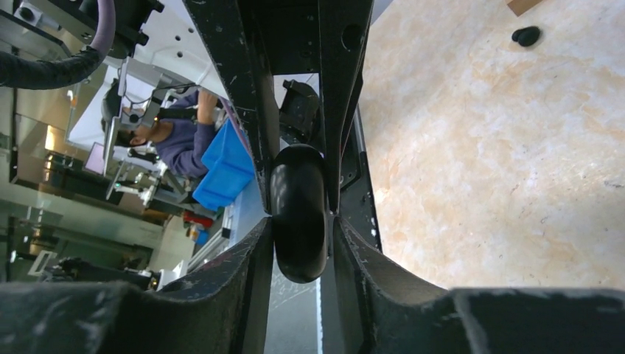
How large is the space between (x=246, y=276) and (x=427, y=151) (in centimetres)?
36.4

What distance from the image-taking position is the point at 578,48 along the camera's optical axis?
0.29 meters

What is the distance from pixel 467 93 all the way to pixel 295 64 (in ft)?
0.97

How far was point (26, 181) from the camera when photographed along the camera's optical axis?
4035 millimetres

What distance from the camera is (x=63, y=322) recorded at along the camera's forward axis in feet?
0.10

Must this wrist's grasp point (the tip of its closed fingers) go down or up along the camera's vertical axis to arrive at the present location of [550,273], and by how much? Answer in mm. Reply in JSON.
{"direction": "down", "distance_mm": 53}

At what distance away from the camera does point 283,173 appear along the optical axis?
0.13 metres

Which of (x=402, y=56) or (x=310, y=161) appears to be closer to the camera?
(x=310, y=161)

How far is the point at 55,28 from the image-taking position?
0.58 m

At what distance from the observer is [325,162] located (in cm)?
14.1

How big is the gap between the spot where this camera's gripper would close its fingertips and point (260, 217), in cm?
61.6

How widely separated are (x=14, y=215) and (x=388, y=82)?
5.43 m

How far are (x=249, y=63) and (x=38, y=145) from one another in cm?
513.7

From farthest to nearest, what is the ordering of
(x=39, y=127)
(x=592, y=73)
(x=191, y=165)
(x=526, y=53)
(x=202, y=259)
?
(x=39, y=127) > (x=191, y=165) > (x=202, y=259) > (x=526, y=53) > (x=592, y=73)

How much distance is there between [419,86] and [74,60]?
43.1cm

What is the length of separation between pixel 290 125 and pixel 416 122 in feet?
0.59

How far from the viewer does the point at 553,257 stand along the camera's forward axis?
0.814 ft

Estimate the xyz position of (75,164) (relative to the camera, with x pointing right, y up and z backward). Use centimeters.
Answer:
(-312.4, 19.0, -415.2)

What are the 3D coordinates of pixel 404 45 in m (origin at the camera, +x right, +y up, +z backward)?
(0.153, 0.223, -0.530)

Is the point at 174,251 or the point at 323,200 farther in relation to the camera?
the point at 174,251

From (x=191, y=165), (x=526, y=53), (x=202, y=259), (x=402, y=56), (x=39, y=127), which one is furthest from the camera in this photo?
(x=39, y=127)

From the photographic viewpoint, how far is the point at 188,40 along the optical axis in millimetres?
392

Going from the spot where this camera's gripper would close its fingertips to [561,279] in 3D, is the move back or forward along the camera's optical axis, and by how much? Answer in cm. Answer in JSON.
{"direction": "forward", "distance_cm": 9.1}

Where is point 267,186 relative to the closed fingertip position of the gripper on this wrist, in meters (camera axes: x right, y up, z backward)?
(-0.017, 0.017, 0.005)

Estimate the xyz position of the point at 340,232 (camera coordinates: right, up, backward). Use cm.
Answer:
(1.0, -2.0, -11.9)

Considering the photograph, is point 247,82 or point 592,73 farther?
point 592,73

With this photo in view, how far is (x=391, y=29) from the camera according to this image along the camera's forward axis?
580mm
